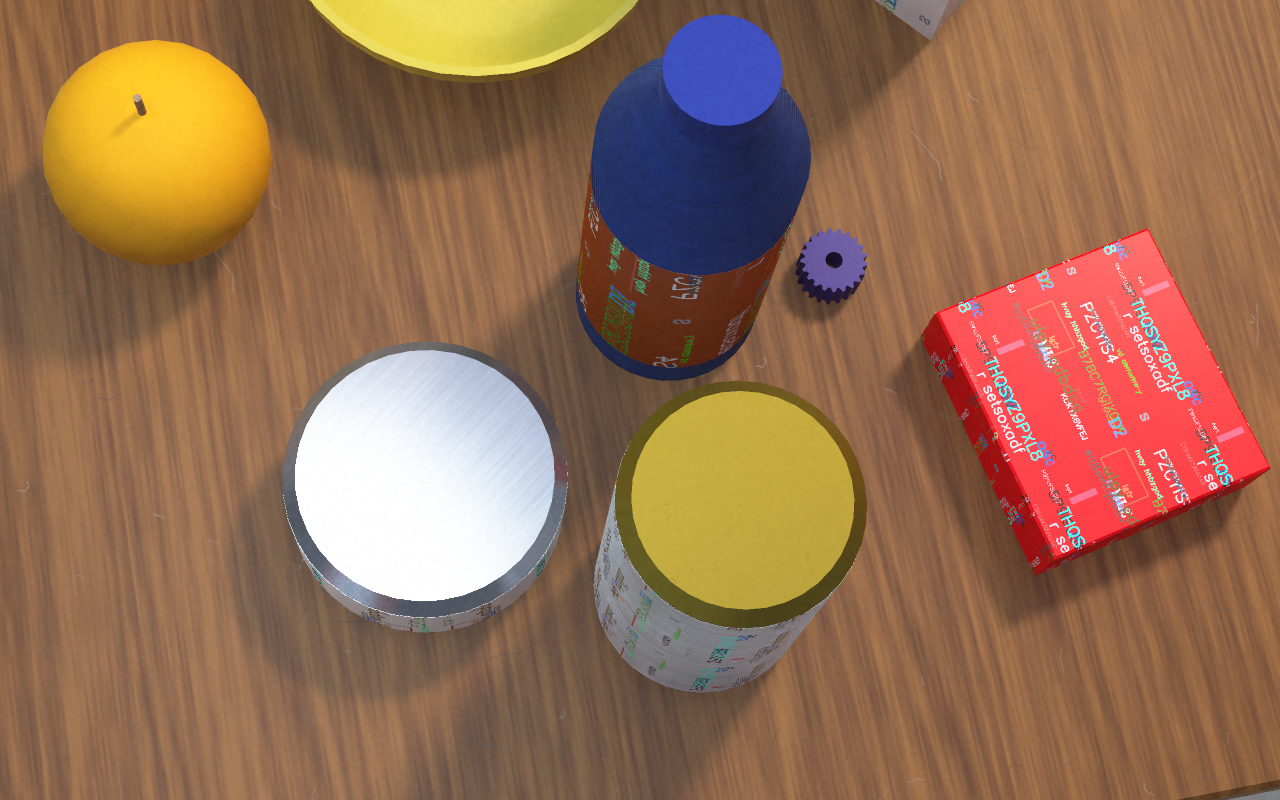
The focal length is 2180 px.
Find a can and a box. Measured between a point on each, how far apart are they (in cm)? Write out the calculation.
Can: at (425, 486), depth: about 64.6 cm
Box: at (1092, 400), depth: about 67.7 cm
Offset across the image: about 20.6 cm
Depth offset = 67.7 - 64.6 = 3.1 cm
Straight-line distance = sqrt(offset across the image^2 + depth offset^2) = sqrt(20.6^2 + 3.1^2) = 20.8 cm
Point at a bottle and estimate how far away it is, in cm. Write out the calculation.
Position in the image: (690, 201)
Edges: (588, 183), (796, 211)
Apparent size = sqrt((796 - 588)^2 + (211 - 183)^2) = 210 px
Real size: about 5.7 cm
Distance from the camera = focal length * real size / apparent size = 2180 * 5.7 / 210 = 59.2 cm
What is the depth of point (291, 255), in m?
0.70
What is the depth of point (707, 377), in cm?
69.8
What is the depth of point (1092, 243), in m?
0.72
